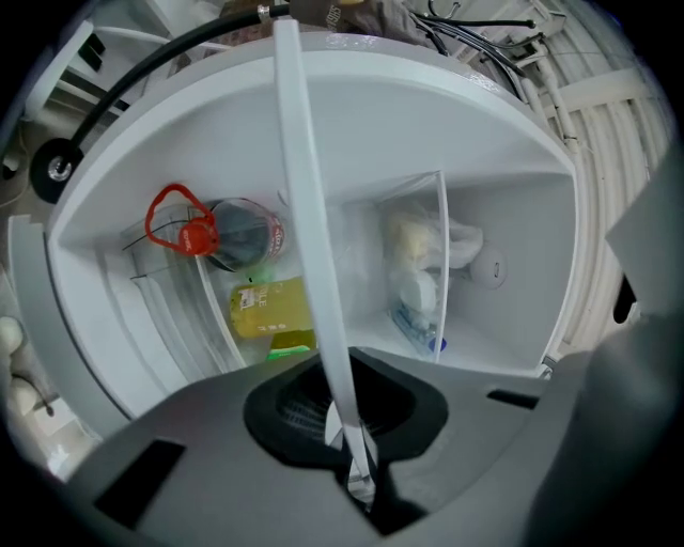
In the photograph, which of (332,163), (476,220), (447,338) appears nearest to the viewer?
(332,163)

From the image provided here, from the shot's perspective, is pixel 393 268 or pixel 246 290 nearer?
pixel 246 290

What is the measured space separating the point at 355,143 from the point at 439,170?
157mm

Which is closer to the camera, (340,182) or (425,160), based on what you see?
(425,160)

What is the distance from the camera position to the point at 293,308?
0.824 ft

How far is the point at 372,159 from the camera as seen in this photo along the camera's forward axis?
168mm

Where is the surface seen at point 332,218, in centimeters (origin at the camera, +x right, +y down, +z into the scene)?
(-2.7, -15.7, 45.3)

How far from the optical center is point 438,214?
37.1cm

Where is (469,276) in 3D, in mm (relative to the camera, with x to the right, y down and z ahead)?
(362, 11, 390)

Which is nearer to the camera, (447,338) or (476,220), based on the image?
(476,220)

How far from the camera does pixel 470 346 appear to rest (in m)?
0.33

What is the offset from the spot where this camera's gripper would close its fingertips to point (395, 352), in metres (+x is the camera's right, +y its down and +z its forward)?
(0.134, 0.157, 0.280)

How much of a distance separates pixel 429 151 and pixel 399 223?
0.774ft

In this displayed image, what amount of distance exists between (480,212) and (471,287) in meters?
0.21

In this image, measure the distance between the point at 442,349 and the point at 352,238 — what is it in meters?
0.39

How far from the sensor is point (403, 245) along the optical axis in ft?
1.23

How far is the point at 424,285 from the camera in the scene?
1.078 feet

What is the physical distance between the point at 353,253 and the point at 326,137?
0.37 metres

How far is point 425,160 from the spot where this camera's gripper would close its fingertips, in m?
0.24

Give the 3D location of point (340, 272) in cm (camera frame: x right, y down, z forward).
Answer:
(-0.6, 0.1, 49.6)

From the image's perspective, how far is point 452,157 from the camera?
0.16 meters

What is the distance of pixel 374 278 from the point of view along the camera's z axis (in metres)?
0.52

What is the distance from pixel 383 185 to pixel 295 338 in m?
0.38

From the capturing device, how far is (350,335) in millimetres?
485

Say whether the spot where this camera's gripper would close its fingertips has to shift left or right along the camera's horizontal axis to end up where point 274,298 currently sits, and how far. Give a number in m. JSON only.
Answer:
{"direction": "left", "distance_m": 0.117}

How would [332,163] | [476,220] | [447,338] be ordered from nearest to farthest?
[332,163], [476,220], [447,338]

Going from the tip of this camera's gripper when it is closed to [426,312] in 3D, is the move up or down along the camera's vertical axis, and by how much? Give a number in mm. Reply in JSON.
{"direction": "down", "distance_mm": 38}
